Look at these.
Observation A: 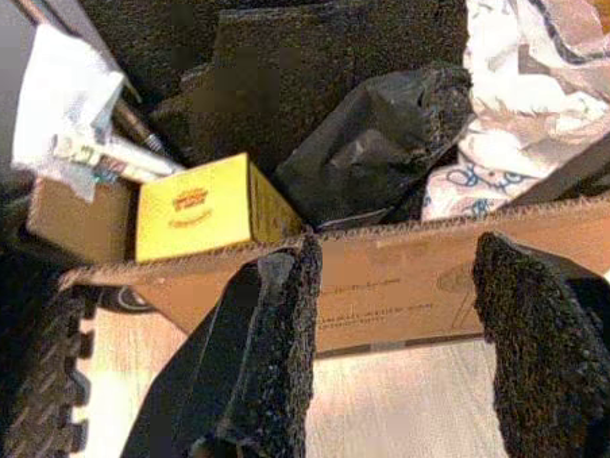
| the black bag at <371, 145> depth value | 46.6 centimetres |
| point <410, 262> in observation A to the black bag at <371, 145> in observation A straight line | 13.2 centimetres |
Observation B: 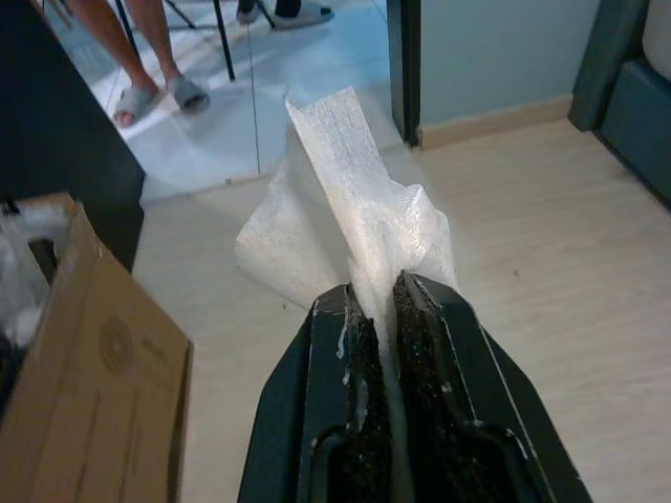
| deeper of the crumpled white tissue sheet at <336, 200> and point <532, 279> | point <532, 279> |
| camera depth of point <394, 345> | 8.3 centimetres |
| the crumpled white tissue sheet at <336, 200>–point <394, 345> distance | 3.5 centimetres |
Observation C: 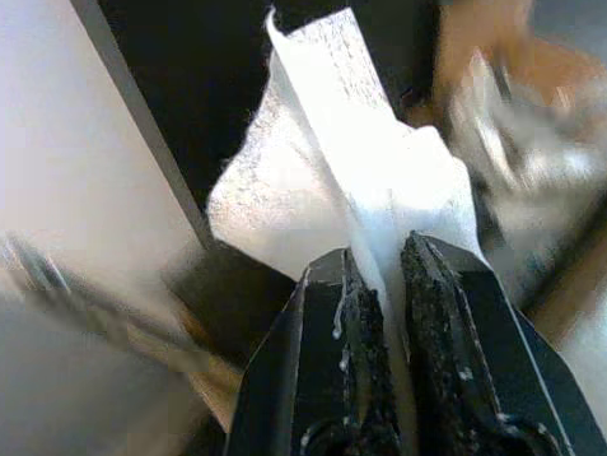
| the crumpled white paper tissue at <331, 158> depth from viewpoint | 10.0 centimetres |
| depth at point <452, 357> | 6.4 centimetres |
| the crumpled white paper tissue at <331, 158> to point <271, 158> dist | 2.1 centimetres |
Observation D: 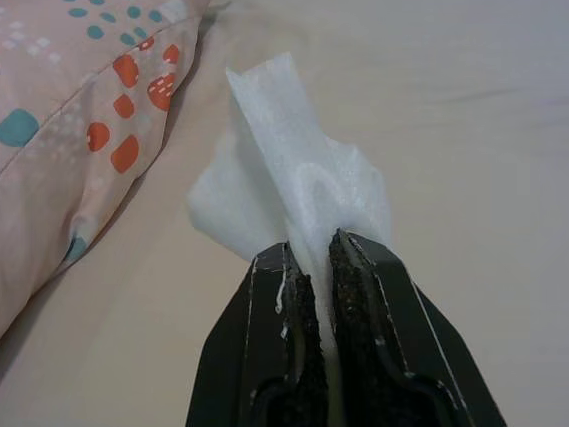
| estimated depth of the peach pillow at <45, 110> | 30.8 centimetres |
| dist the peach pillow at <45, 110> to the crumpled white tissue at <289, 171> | 28.4 centimetres |
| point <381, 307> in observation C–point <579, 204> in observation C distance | 43.7 centimetres |
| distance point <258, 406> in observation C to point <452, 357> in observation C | 2.5 centimetres |
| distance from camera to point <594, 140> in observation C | 41.7 centimetres |
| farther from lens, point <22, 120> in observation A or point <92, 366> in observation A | point <92, 366> in observation A |
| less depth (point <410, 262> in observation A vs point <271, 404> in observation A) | point <271, 404> in observation A |
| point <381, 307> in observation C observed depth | 8.1 centimetres |
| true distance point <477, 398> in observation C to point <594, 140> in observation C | 43.2 centimetres |
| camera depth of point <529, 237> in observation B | 90.2 centimetres |
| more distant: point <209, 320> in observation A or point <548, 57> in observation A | point <548, 57> in observation A |
